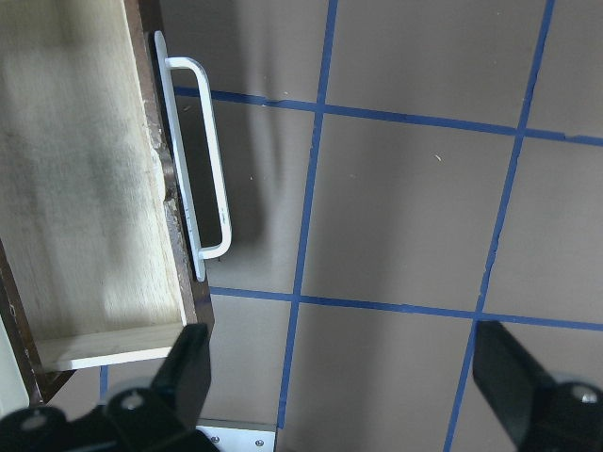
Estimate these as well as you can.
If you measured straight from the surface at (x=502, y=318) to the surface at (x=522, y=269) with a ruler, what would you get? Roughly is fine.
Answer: 70 mm
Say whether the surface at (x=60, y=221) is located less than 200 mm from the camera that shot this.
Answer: no
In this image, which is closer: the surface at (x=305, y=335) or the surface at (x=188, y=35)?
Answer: the surface at (x=188, y=35)
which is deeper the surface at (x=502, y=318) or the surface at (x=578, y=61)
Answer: the surface at (x=502, y=318)
